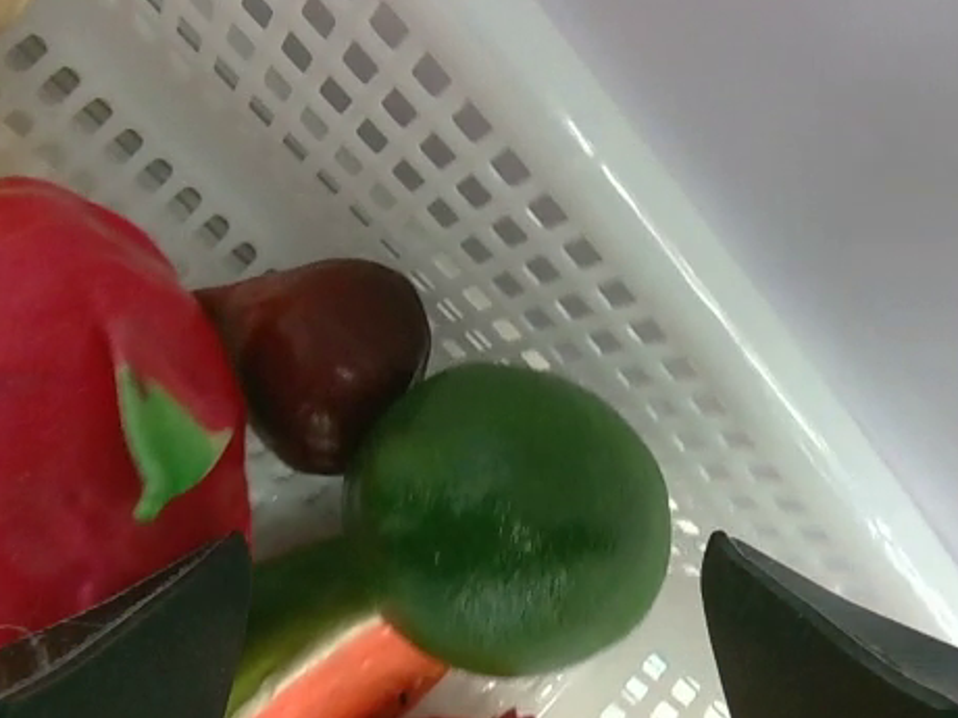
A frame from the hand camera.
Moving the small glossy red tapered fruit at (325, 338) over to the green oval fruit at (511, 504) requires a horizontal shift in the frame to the right.
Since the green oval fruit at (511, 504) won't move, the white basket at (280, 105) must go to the right in the image to meet it.
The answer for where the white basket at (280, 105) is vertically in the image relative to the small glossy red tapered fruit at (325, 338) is up.
